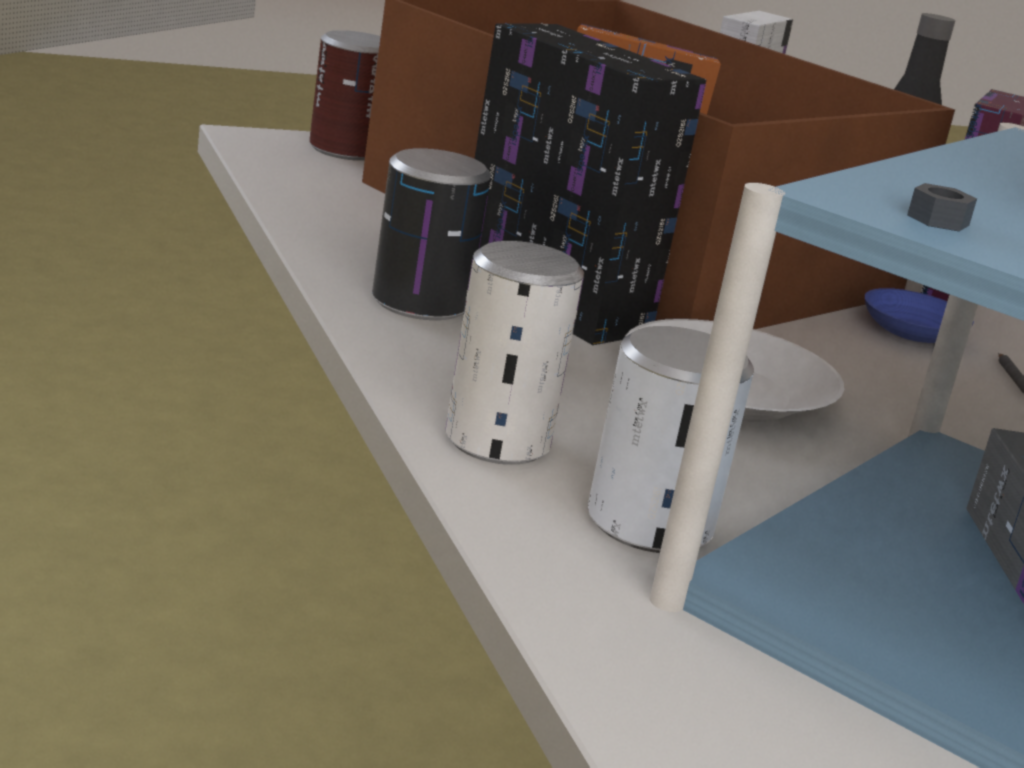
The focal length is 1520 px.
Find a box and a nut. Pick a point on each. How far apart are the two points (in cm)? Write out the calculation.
Box: at (588, 163), depth ≈ 109.5 cm
Nut: at (942, 207), depth ≈ 69.4 cm
Difference in the image plane ≈ 16.1 cm
Depth difference = 109.5 − 69.4 = 40.1 cm
Straight-line distance = √(difference in the image plane² + depth difference²) = √(16.1² + 40.1²) = 43.2 cm
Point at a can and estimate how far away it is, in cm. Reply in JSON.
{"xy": [655, 435], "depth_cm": 81.7}
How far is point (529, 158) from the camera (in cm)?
114.2
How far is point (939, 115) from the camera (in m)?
1.27
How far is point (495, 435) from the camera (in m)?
0.91
